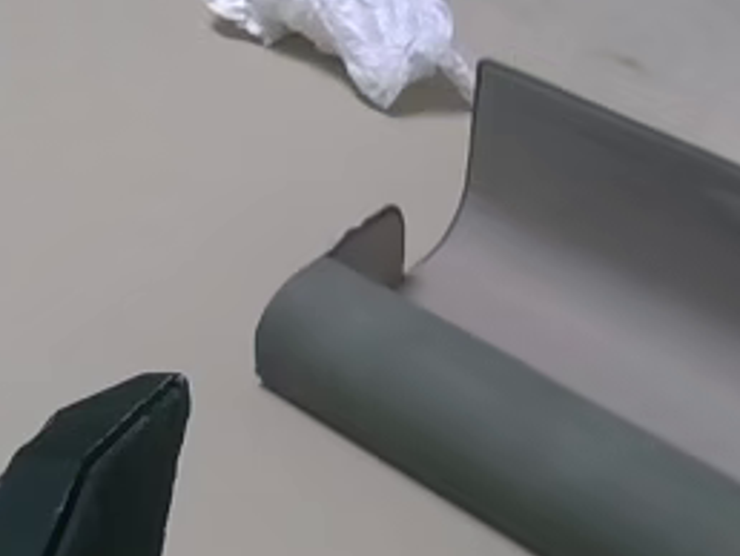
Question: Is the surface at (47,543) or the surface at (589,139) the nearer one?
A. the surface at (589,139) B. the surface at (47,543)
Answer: B

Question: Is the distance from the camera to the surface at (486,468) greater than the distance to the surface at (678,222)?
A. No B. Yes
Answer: A

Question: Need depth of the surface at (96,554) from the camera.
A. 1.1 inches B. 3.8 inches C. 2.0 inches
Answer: B

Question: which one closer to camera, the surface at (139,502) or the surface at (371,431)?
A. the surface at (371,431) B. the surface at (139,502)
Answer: B

